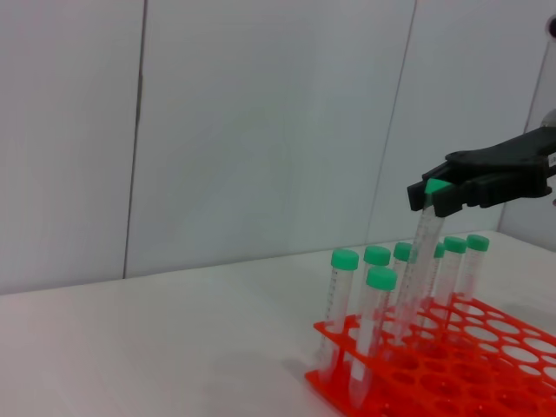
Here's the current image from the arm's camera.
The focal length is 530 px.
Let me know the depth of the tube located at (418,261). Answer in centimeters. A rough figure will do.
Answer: Looks like 40cm.
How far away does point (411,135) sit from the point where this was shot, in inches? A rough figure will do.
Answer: That's 31in.
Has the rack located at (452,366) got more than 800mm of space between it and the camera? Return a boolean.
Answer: false
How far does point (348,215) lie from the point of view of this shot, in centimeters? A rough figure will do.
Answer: The depth is 77cm.
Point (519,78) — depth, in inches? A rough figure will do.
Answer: Estimated at 36in.
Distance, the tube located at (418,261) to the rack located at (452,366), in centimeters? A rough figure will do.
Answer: About 8cm apart.
